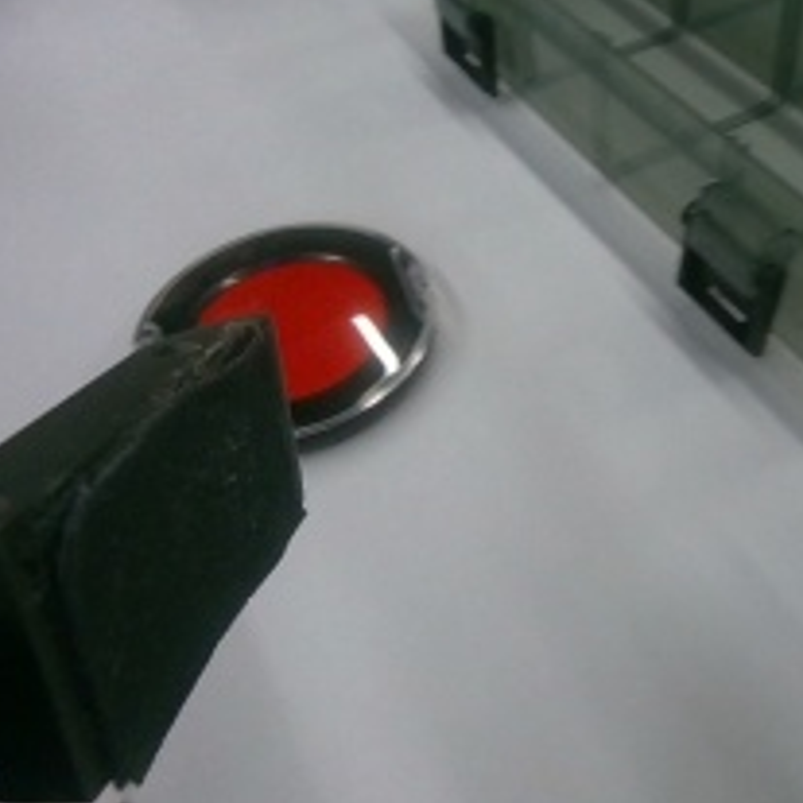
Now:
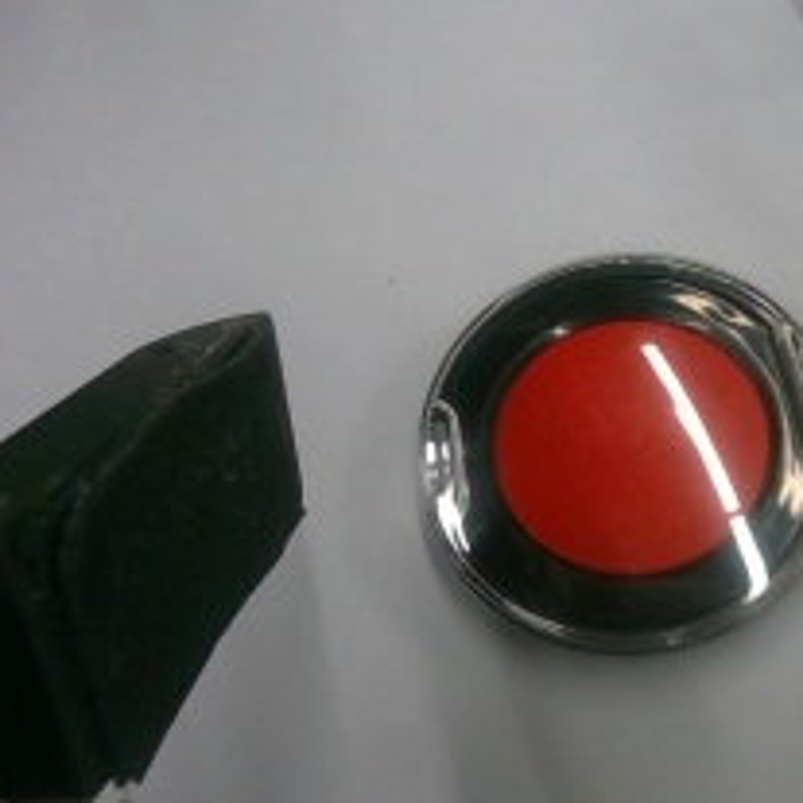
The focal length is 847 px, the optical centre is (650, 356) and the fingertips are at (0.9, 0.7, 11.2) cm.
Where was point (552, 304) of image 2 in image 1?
[234, 260]
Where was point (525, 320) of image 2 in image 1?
[214, 272]
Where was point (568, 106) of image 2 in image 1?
[252, 154]
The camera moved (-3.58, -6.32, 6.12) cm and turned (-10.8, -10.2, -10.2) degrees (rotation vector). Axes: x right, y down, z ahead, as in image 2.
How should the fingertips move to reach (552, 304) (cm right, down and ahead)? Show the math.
In image 1: (234, 260)
Lens distortion: small
With the camera's turn undone = (234, 260) rotated by (10.8, 10.2, 10.2) degrees = (429, 46)
Disparity in y = 46 − 304 = -258 px
Pixels from centre = 46 − 356 = -310 px
Depth = (focal length × move down − pixels from centre × move ahead) ÷ disparity = (847 × (-6.32) − (-310) × 6.12) ÷ (-258) = (-5353.04 − (-1897.2)) ÷ (-258) = -3455.84 ÷ (-258) = 13.4 cm
Right of the camera = (x − centre x) × depth ÷ focal length = (552 − 650) × 13.4 ÷ 847 = -1.6 cm
Down from the camera = (y − centre y) × depth ÷ focal length = (304 − 356) × 13.4 ÷ 847 = -0.8 cm
Offset = (right, down, depth) − fingertips = (-1.6, -0.8, 13.4) − (0.9, 0.7, 11.2) = (-2.5, -1.5, 2.2) cm
Between the fingers? no
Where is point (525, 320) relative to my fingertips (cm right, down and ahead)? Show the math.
In image 1: (214, 272)
Lens distortion: small
With the camera's turn undone = (214, 272) rotated by (10.8, 10.2, 10.2) degrees = (410, 56)
Disparity in y = 56 − 320 = -264 px
Pixels from centre = 56 − 356 = -300 px
Depth = (focal length × move down − pixels from centre × move ahead) ÷ disparity = (847 × (-6.32) − (-300) × 6.12) ÷ (-264) = (-5353.04 − (-1836)) ÷ (-264) = -3517.04 ÷ (-264) = 13.3 cm
Right of the camera = (x − centre x) × depth ÷ focal length = (525 − 650) × 13.3 ÷ 847 = -2.0 cm
Down from the camera = (y − centre y) × depth ÷ focal length = (320 − 356) × 13.3 ÷ 847 = -0.6 cm
Offset = (right, down, depth) − fingertips = (-2.0, -0.6, 13.3) − (0.9, 0.7, 11.2) = (-2.9, -1.3, 2.1) cm
Between the fingers? no
